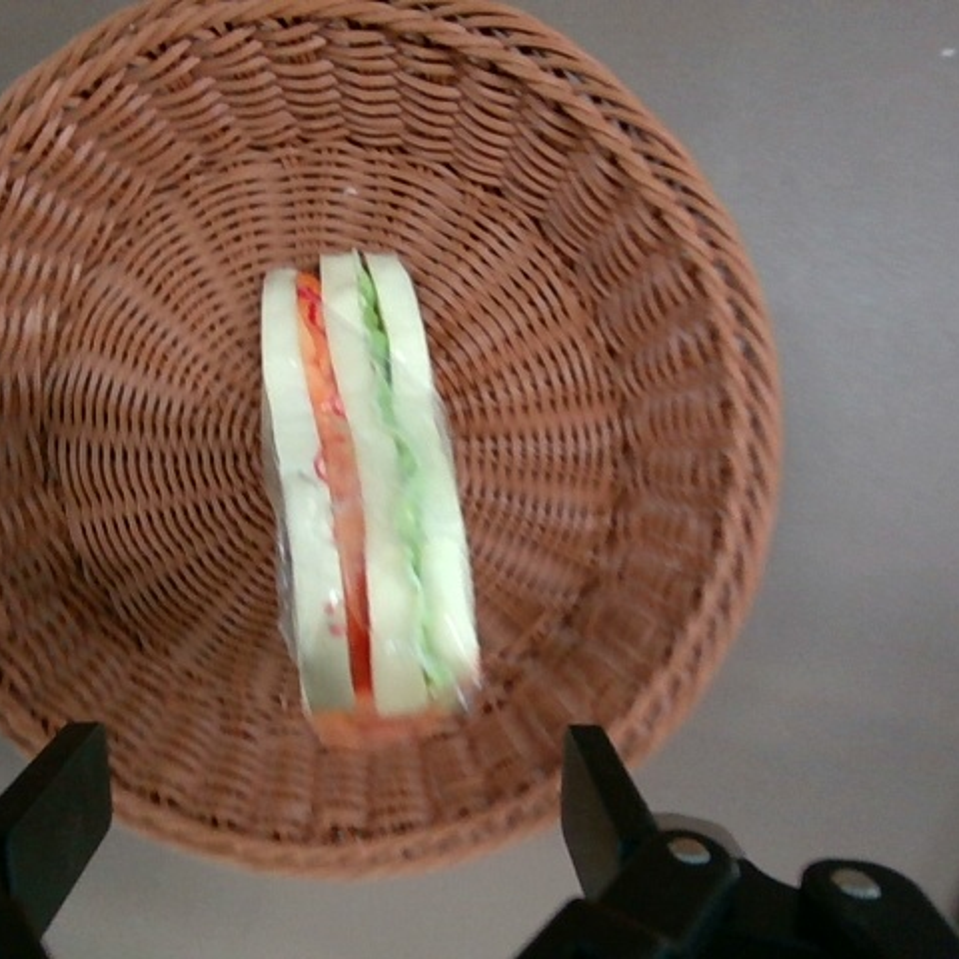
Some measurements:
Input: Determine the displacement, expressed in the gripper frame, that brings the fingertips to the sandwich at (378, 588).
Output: 0.007 metres to the right; 0.023 metres up; 0.032 metres forward
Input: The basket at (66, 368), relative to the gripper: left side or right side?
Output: left
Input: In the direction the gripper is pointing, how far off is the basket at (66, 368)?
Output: 0.141 metres
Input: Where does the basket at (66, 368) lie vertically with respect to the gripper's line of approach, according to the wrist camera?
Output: 0.076 metres up
